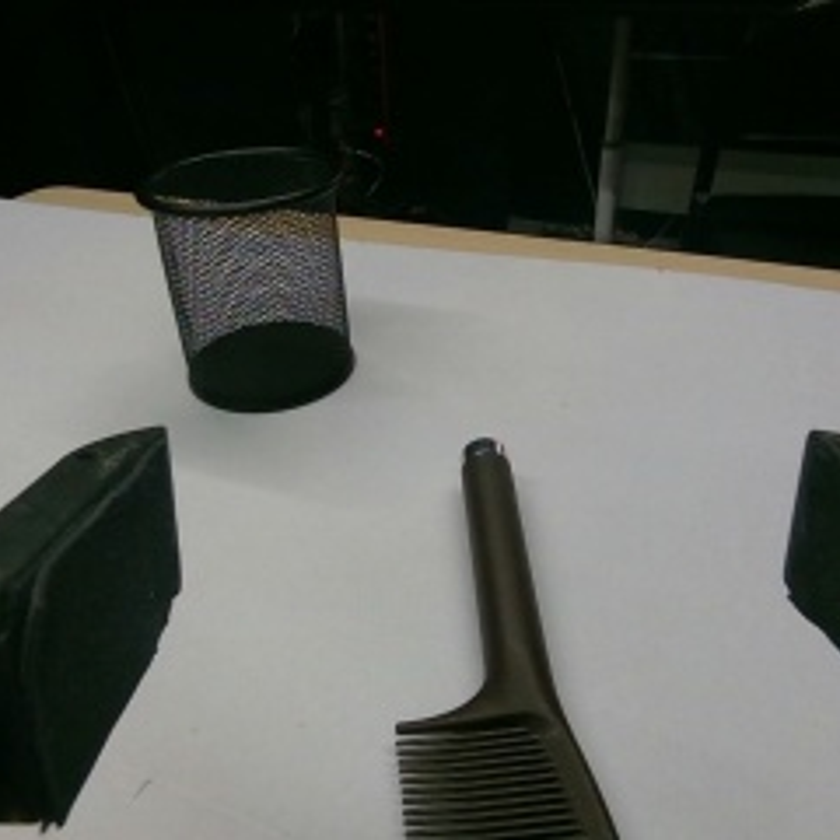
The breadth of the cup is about 7.3 cm.
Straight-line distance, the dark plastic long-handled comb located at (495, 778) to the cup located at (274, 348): 20.7 cm.
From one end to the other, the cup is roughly 12.3 cm.
